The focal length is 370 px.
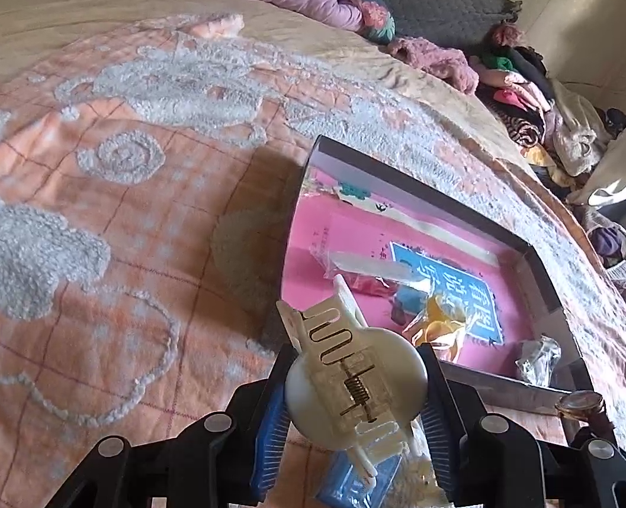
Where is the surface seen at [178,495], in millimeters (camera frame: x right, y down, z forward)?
(-27, 44, 54)

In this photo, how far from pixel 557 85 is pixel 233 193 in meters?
2.133

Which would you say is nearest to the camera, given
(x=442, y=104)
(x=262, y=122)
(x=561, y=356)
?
(x=561, y=356)

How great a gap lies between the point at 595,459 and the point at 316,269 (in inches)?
9.04

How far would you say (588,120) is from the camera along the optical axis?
1439 mm

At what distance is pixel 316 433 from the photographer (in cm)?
9.4

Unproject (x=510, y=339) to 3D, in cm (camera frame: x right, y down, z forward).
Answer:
(19.0, 8.3, 31.0)

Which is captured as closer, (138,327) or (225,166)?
(138,327)

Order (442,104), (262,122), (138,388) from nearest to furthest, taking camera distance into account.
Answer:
(138,388), (262,122), (442,104)

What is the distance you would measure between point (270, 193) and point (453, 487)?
281 millimetres

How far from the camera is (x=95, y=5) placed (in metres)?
0.572

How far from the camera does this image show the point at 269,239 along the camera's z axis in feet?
0.905

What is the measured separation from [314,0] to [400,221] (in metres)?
1.250

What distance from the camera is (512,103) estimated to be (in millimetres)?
1430

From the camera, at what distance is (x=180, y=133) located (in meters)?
0.312

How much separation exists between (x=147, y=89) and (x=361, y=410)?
0.416 metres

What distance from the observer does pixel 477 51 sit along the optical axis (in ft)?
5.600

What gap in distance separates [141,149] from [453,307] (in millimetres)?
300

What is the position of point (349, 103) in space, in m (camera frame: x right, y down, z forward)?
(0.057, -0.258, 0.587)

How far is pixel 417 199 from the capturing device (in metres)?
0.390

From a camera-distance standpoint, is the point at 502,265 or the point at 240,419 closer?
the point at 240,419

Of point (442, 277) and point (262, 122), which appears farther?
point (262, 122)

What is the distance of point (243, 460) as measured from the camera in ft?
0.226
